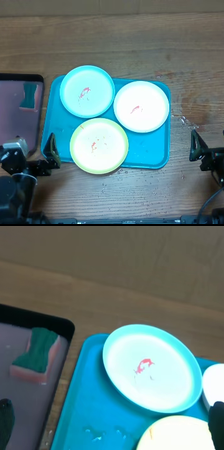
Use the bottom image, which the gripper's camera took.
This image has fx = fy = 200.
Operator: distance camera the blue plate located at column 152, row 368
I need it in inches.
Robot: 14.9 in or so.
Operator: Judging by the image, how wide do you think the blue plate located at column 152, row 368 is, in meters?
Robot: I'd estimate 0.187 m.
